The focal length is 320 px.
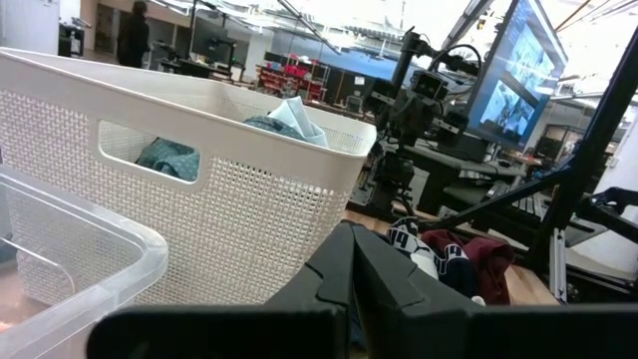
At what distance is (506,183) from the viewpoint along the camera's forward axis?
1.10 meters

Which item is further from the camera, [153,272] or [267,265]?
[267,265]

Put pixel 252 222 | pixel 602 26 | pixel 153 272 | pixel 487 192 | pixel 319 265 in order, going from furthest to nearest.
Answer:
pixel 602 26 → pixel 487 192 → pixel 252 222 → pixel 153 272 → pixel 319 265

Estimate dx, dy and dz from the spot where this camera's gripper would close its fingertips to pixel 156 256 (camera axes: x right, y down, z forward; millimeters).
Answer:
(-99, 20, 62)

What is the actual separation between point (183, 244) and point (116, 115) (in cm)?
10.2

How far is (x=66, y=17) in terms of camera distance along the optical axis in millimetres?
3595

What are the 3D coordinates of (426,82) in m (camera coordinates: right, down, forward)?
(0.190, -0.183, 0.586)

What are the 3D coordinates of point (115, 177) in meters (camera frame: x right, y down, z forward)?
(-0.151, -0.004, 0.233)

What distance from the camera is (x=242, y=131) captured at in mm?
202

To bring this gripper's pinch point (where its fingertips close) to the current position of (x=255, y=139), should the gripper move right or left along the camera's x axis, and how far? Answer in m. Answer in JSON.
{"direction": "left", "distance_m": 0.051}

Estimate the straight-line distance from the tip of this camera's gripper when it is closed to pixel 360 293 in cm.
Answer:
2.3

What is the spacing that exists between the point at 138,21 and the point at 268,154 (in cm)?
482.2

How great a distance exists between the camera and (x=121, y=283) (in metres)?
0.15

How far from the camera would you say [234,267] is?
0.24 m

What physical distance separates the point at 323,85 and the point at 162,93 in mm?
4435

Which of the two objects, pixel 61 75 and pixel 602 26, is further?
pixel 602 26

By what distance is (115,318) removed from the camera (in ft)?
0.12

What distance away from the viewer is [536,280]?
2.053 ft

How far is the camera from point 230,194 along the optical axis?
22.1 cm

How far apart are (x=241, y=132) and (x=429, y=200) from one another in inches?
36.38

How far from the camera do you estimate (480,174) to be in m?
1.06

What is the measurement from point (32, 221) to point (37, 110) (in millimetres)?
79

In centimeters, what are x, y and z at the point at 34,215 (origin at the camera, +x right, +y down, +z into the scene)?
(-18.9, 2.2, 21.0)

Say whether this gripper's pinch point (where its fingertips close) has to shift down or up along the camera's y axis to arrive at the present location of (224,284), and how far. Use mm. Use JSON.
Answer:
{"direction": "down", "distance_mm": 59}

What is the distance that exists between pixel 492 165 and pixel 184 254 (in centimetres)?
117.8

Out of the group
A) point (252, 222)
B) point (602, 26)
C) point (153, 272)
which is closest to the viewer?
point (153, 272)
